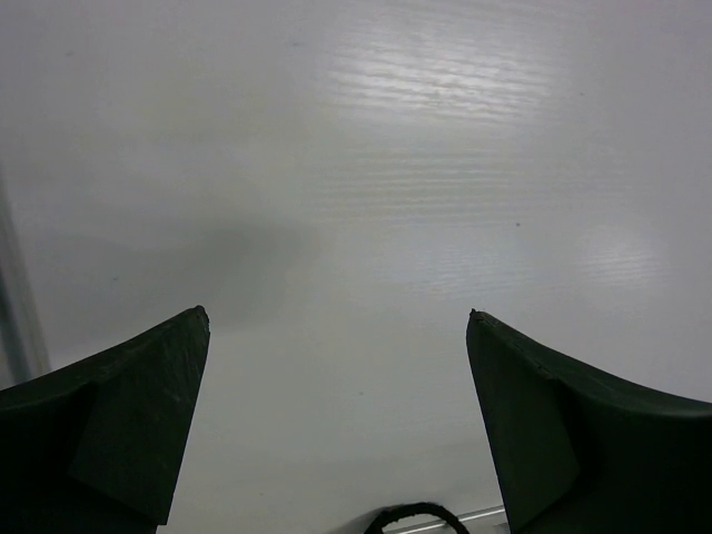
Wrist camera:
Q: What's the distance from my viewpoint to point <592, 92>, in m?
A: 0.247 metres
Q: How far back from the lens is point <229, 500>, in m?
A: 0.289 metres
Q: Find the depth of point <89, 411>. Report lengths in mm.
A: 81 millimetres
